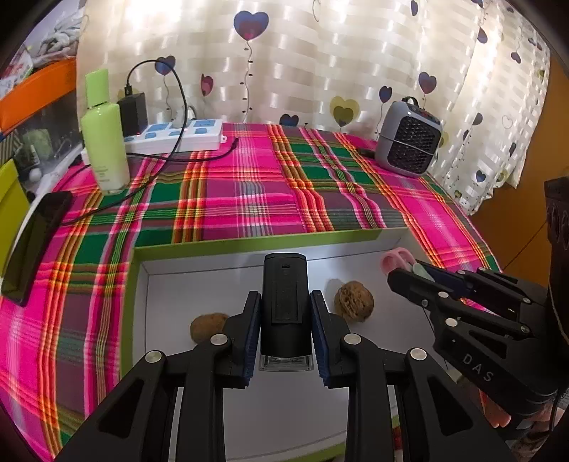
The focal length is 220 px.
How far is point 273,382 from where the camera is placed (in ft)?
0.402

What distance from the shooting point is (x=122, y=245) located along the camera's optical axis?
16.4cm

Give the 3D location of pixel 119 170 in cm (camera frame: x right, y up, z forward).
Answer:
(-19.3, 8.4, 19.3)

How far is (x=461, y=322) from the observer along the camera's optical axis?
0.078 metres

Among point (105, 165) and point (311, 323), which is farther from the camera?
point (105, 165)

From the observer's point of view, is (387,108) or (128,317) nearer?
(128,317)

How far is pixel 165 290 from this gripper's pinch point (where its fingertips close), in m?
0.092

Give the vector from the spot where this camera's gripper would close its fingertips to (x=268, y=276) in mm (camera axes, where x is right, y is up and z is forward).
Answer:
(-9, 16, -12)

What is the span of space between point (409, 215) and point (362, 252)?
0.427 ft

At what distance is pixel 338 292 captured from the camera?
6.25 inches

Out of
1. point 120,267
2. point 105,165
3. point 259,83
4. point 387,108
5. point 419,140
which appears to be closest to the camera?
point 120,267

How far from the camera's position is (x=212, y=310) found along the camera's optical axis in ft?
0.481

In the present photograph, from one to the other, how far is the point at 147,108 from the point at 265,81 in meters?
0.256

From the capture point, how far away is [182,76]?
0.314m

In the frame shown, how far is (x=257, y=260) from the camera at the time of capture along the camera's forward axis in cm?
16.9

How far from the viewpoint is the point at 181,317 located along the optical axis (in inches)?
5.44

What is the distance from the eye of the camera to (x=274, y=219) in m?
0.218

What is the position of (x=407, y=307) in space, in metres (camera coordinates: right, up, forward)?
(0.114, -0.061, 0.175)

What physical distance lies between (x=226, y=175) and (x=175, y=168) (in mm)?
73

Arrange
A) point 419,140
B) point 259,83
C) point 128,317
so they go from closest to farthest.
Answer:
point 128,317 < point 419,140 < point 259,83

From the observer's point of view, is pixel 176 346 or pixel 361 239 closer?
pixel 176 346

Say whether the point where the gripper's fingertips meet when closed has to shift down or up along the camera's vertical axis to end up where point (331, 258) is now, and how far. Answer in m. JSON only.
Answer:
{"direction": "up", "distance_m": 0.020}

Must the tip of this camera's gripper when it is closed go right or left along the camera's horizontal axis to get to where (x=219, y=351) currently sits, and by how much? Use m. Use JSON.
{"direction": "left", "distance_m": 0.024}

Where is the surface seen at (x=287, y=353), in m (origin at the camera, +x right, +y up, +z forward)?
(0.002, -0.054, 0.097)

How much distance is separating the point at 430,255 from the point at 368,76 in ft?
1.342

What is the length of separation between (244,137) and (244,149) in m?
0.044

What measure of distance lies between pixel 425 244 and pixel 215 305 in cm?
25.0
